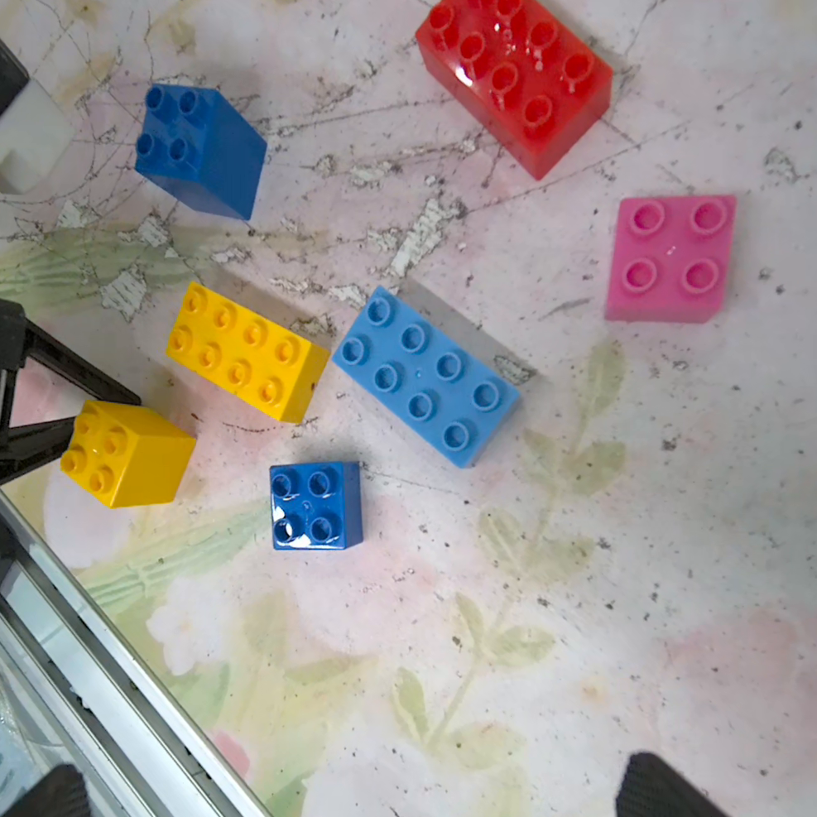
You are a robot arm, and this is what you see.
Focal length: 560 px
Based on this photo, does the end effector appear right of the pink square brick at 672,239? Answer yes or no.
no

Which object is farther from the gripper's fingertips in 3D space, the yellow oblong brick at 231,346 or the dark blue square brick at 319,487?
the yellow oblong brick

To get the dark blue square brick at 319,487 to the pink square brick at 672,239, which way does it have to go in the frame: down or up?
up

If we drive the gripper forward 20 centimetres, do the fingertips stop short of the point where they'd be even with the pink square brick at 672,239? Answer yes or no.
no

